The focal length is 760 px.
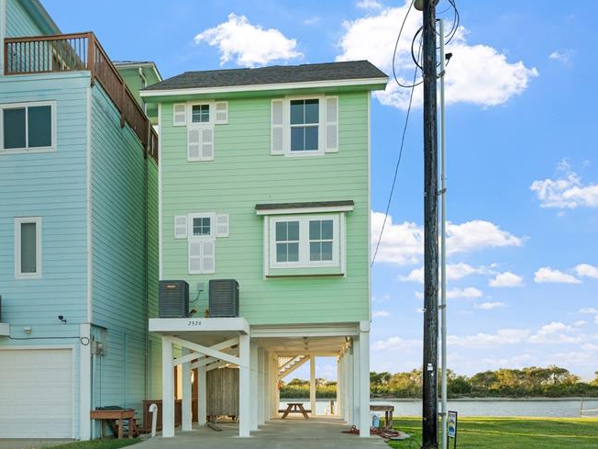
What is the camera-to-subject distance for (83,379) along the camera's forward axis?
17.4 m

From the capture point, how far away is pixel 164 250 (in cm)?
1917

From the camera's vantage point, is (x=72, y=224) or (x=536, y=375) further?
(x=536, y=375)

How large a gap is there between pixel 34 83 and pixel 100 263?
4.71 meters

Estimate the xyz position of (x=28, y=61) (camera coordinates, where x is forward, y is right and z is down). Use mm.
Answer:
(19357, -6898, -4144)

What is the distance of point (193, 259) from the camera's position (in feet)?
62.7

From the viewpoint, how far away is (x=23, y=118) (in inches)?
729

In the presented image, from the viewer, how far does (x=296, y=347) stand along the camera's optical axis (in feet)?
82.4

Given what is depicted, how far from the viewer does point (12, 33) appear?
19270 millimetres

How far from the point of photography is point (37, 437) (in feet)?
57.0

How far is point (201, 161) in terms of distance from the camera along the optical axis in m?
19.6

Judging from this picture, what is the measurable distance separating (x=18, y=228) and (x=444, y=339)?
10801 millimetres

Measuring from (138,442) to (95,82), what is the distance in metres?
8.67

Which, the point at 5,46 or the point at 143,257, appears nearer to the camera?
the point at 5,46

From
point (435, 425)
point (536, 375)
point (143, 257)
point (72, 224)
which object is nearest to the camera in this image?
point (435, 425)

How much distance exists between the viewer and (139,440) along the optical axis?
17060mm

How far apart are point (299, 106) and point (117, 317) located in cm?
734

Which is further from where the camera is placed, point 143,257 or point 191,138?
point 143,257

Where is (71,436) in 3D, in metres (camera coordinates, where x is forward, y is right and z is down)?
(17.36, -5.27, 4.92)

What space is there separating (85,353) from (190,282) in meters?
3.13

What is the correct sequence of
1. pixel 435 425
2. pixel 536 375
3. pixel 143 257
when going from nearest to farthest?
pixel 435 425
pixel 143 257
pixel 536 375

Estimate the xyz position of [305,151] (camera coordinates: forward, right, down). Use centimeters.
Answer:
(1948, 17, -186)

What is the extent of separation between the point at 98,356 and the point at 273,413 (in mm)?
10429
